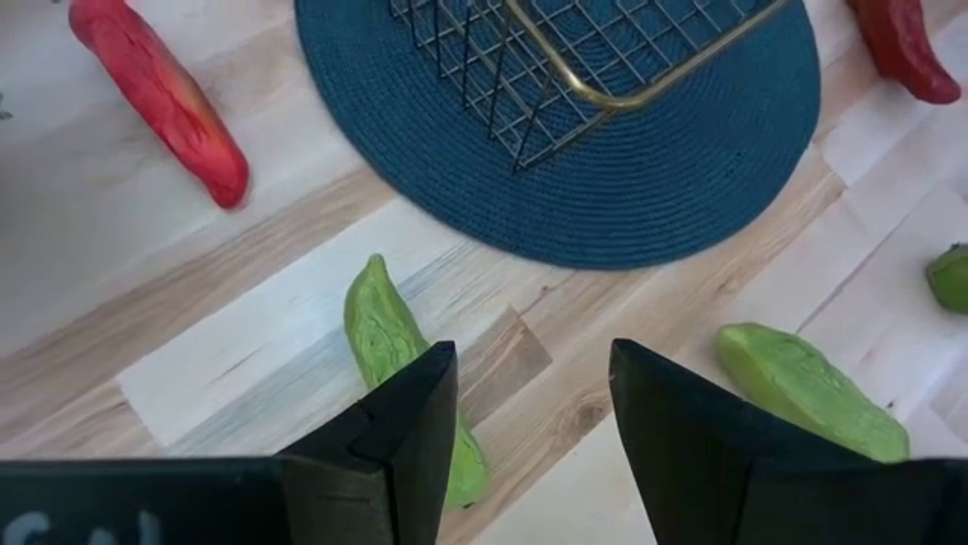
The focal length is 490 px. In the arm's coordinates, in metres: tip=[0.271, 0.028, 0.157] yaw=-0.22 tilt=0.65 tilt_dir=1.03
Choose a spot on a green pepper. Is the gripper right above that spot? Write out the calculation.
Green pepper: at (384, 342)
Where the gripper would land: (438, 392)
Gap right in the image ≈ -0.031 m
Gap up in the image ≈ 0.022 m
Image right, in the arm's axes = (cos(yaw), sin(yaw)) = (cos(-0.22), sin(-0.22)) = (0.976, -0.218)
Image up, in the arm's axes = (-sin(yaw), cos(yaw)) = (0.218, 0.976)
Move = gap right * image right + gap up * image up = -0.031 * (0.976, -0.218) + 0.022 * (0.218, 0.976) = (-0.025, 0.028) m
New position = tip + move = (0.271, 0.028) + (-0.025, 0.028) = (0.246, 0.056) m
Distance to move = sqrt((-0.025)^2 + 0.028^2) = 0.038 m
Lined up (within 0.02 m)? 0.038 >= 0.02, so no
